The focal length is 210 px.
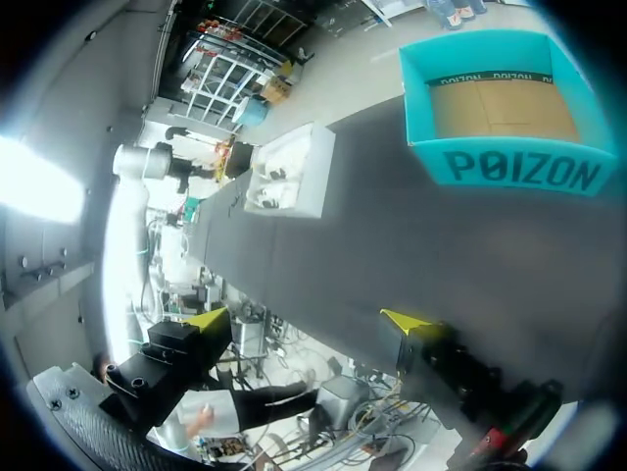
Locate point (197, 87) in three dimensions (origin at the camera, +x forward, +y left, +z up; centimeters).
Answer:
(274.3, 206.7, 280.3)

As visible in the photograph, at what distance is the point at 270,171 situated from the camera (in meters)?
0.744

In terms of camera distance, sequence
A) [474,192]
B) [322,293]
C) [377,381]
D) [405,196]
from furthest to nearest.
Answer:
[377,381]
[322,293]
[405,196]
[474,192]

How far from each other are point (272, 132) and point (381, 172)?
285.3 centimetres

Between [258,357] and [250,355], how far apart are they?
0.116m

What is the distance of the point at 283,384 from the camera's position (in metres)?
1.754

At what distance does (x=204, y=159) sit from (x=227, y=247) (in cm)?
395.9

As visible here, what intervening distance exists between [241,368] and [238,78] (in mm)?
5148

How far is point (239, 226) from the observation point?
1136mm

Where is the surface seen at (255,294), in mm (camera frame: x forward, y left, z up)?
(864, 227, -255)

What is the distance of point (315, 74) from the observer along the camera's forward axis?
228.4 centimetres

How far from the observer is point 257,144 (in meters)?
3.253

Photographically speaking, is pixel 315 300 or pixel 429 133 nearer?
pixel 429 133

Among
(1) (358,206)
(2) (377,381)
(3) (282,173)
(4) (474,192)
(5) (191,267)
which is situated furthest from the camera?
(5) (191,267)

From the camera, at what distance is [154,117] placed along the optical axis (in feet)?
10.542

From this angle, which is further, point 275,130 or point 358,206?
point 275,130

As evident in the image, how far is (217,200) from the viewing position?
1701 millimetres

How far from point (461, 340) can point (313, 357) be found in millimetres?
1528

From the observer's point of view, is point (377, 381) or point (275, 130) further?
point (275, 130)

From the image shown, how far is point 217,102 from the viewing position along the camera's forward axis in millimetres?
3714

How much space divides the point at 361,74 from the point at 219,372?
3708 mm

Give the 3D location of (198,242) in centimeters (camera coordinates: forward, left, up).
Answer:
(212.1, 123.1, -7.0)

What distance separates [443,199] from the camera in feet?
1.134
